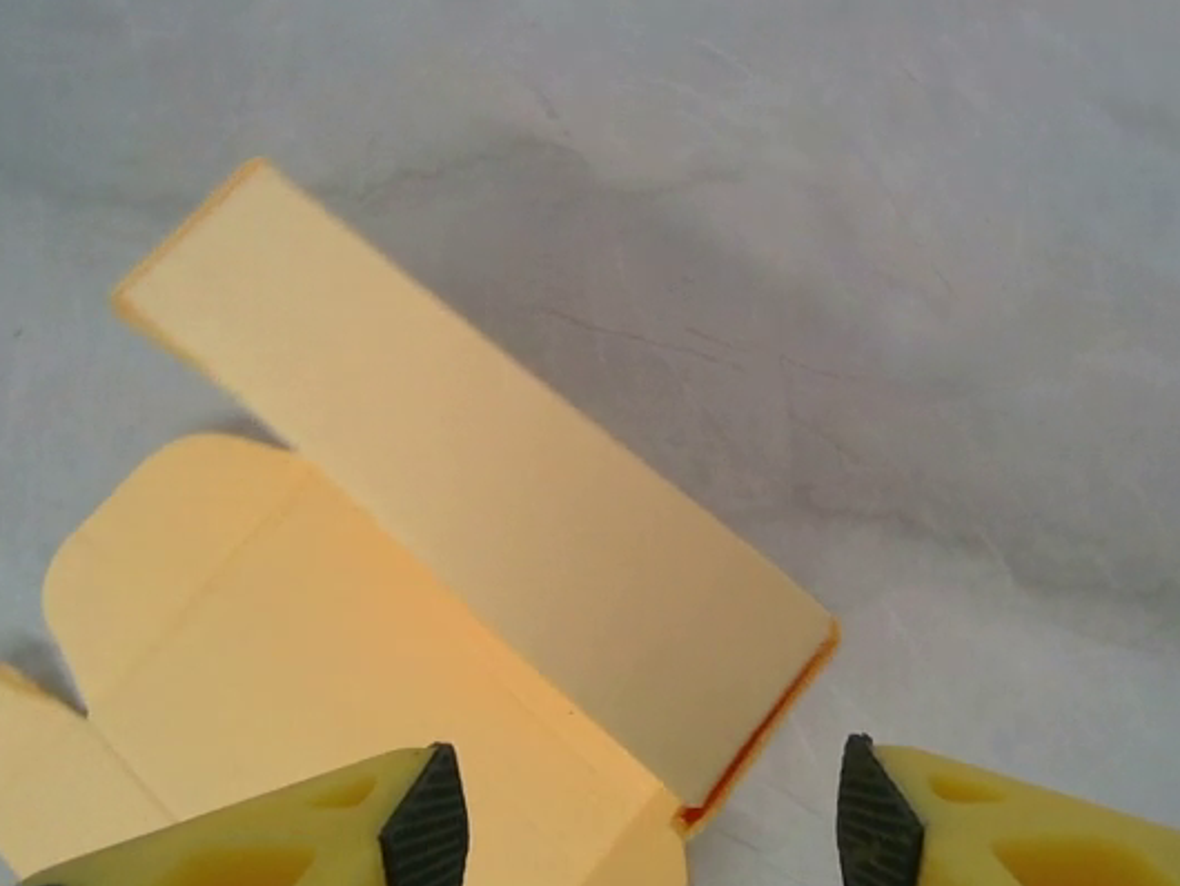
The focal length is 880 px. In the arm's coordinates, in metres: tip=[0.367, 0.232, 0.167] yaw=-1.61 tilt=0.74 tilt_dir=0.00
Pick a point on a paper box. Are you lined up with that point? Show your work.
Paper box: at (459, 566)
Where the gripper would land if lowered vertically: (660, 769)
Error right in the image: about -0.033 m
Error up in the image: about 0.034 m
Image right, in the arm's axes = (cos(yaw), sin(yaw)) = (cos(-1.61), sin(-1.61)) = (-0.039, -0.999)
Image up, in the arm's axes = (-sin(yaw), cos(yaw)) = (0.999, -0.039)
Move = error right * image right + error up * image up = -0.033 * (-0.039, -0.999) + 0.034 * (0.999, -0.039) = (0.035, 0.032) m
Goal = tip + move = (0.367, 0.232) + (0.035, 0.032) = (0.402, 0.264) m
Length of the move = sqrt(0.035^2 + 0.032^2) = 0.047 m
Lined up (within 0.02 m)? 0.047 >= 0.02, so no
